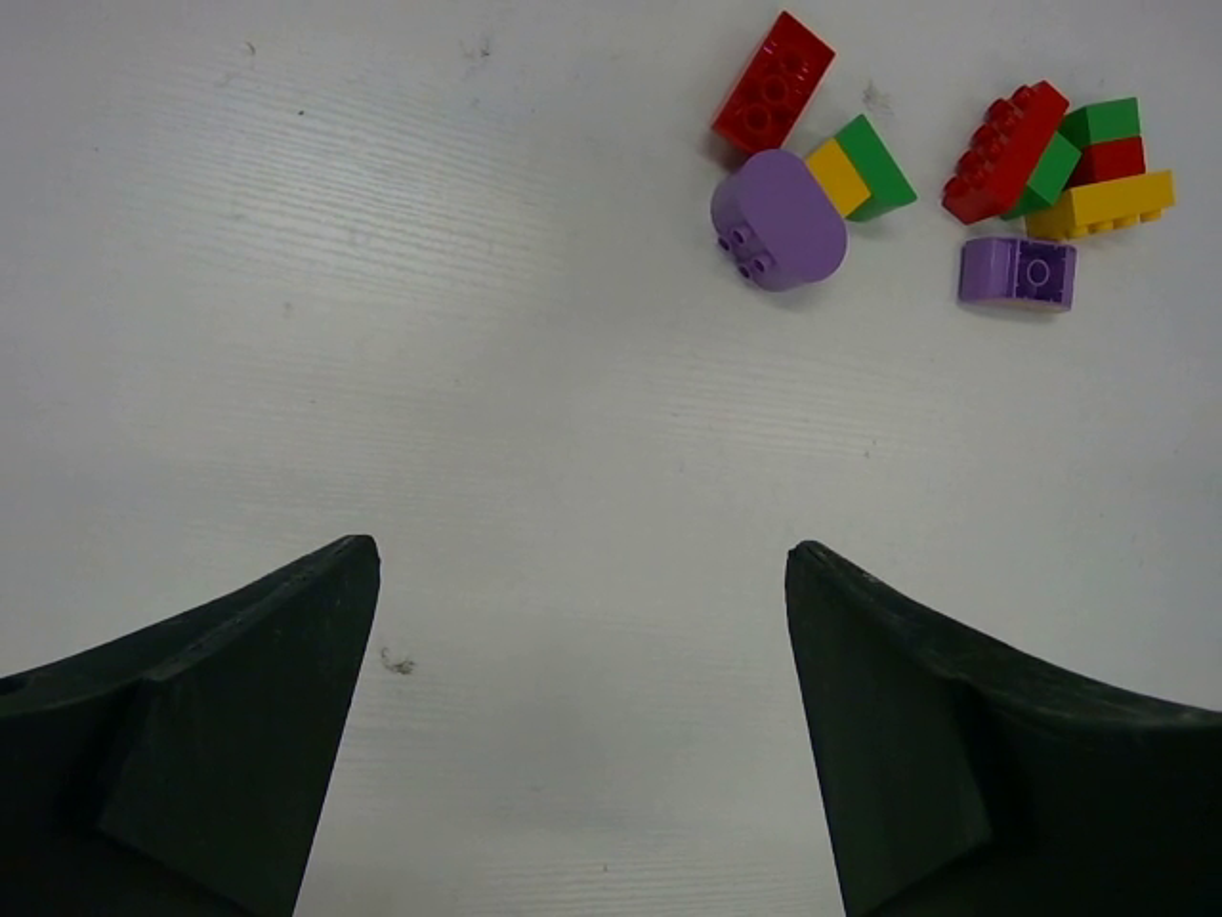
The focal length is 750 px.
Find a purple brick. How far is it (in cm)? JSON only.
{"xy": [778, 224], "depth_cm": 32.6}
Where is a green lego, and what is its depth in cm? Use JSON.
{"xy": [860, 138], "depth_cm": 33.4}
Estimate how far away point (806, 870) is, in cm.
38.9
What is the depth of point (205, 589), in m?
0.31
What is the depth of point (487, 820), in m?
0.35
